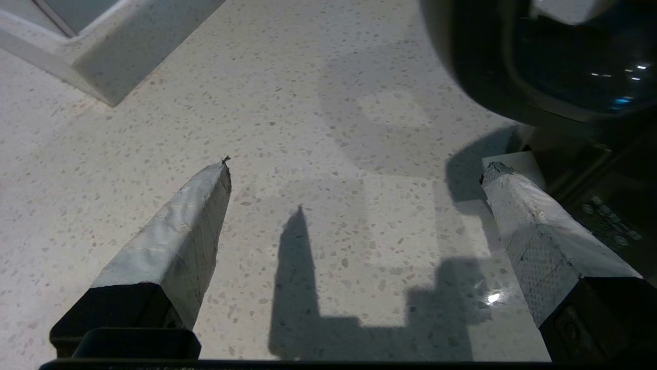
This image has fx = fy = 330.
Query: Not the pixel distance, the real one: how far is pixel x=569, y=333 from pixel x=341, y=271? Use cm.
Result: 10.5 cm
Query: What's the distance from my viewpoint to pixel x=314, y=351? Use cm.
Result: 15.3 cm
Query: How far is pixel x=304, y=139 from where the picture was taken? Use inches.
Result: 8.3 in
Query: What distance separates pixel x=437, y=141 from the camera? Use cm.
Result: 19.7 cm
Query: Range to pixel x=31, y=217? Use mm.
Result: 208 mm
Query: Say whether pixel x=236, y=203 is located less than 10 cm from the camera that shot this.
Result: no
